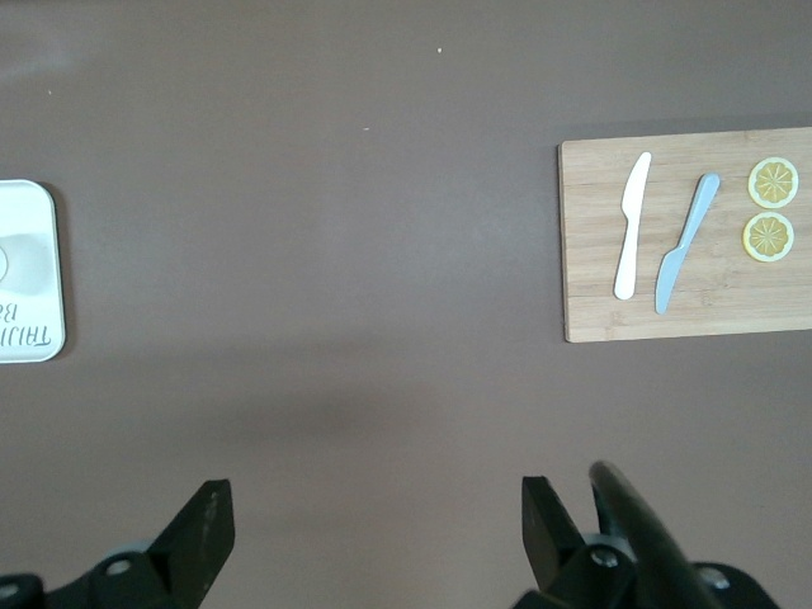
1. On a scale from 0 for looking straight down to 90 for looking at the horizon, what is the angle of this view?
3 deg.
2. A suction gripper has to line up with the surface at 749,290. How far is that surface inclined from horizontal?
1 deg.
